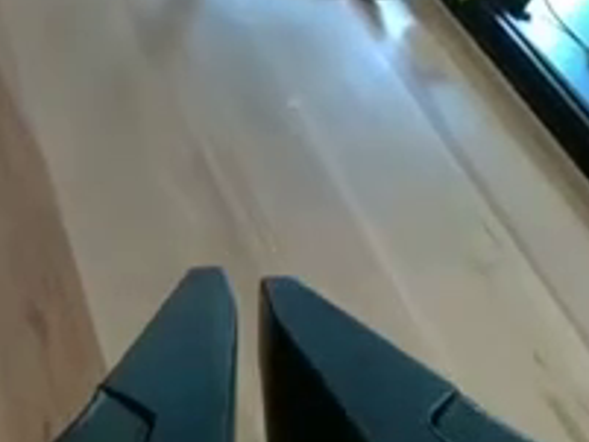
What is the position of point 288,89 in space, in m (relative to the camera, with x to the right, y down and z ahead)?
(-0.004, -0.063, 0.453)

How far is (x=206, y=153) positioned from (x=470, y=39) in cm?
27.8

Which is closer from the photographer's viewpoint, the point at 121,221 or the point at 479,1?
the point at 121,221

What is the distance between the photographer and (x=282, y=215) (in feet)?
1.248

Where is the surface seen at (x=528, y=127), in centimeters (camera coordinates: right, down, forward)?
(12.9, -5.4, 55.2)

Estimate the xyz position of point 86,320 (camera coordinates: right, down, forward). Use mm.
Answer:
(-65, 31, 292)

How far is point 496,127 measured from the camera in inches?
20.97

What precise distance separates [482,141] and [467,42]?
0.113 meters

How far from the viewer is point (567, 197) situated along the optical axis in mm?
511

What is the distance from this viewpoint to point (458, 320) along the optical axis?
388 mm

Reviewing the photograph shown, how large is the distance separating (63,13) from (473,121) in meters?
0.233

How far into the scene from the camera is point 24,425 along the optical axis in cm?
25.4

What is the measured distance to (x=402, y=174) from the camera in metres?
0.448

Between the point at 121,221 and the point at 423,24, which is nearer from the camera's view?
the point at 121,221

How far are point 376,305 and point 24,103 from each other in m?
0.153

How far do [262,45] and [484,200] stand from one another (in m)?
0.131

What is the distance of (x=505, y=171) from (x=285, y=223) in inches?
6.56

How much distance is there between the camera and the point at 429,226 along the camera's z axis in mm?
426

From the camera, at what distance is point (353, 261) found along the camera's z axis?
381 mm

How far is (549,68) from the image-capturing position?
583mm
